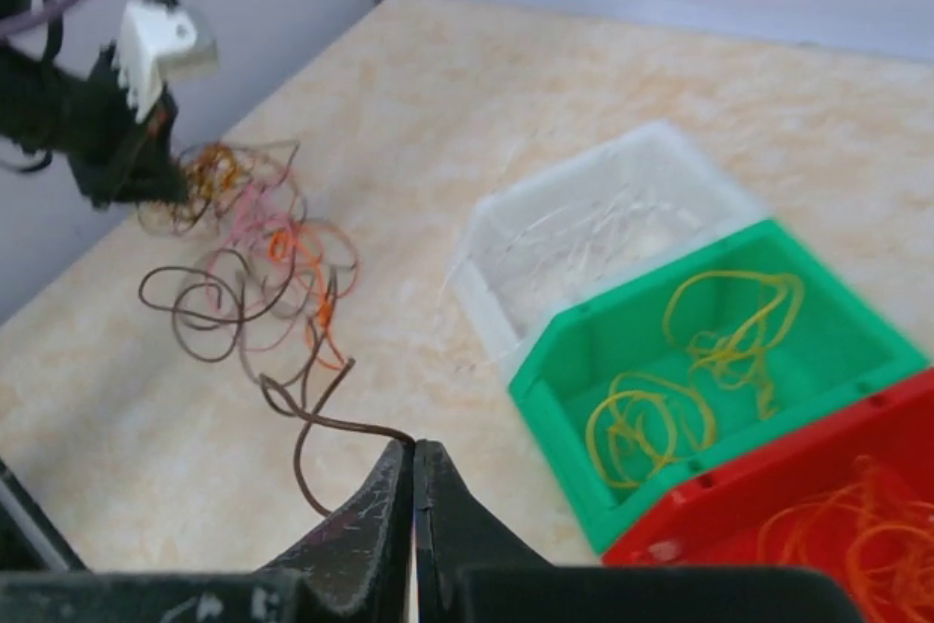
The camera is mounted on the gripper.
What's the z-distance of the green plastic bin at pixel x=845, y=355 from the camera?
337 mm.
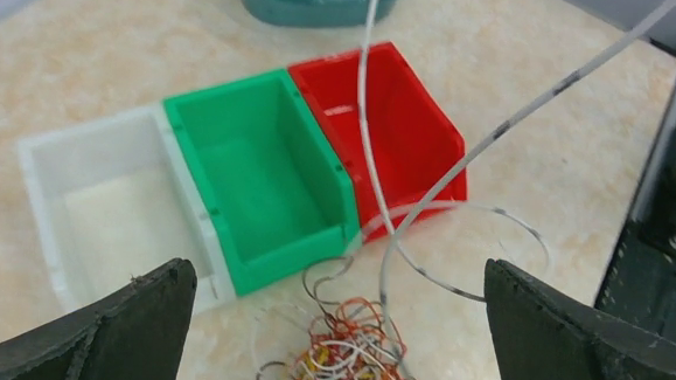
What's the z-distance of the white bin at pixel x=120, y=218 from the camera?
468 mm.
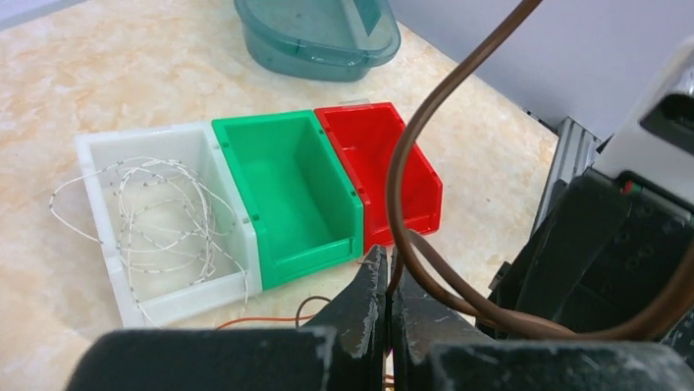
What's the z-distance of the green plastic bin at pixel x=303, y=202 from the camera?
529 mm.
